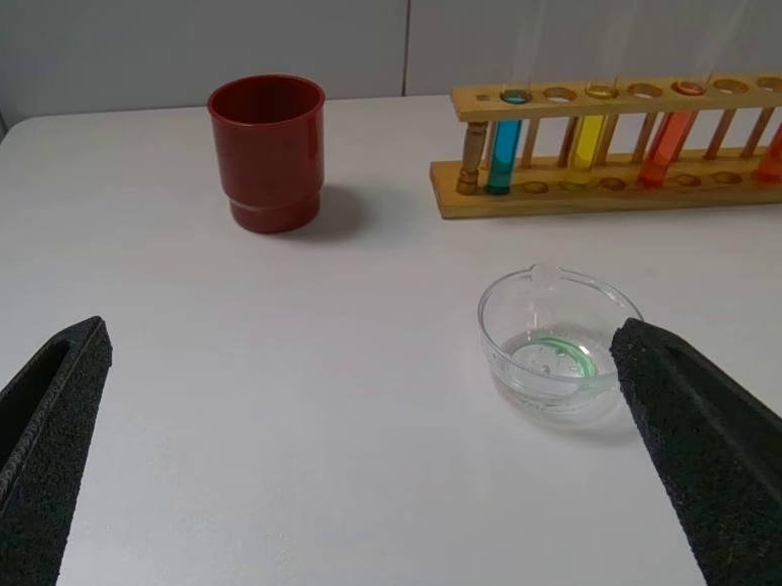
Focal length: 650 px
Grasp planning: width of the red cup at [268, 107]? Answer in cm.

7.4

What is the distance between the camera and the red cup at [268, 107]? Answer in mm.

489

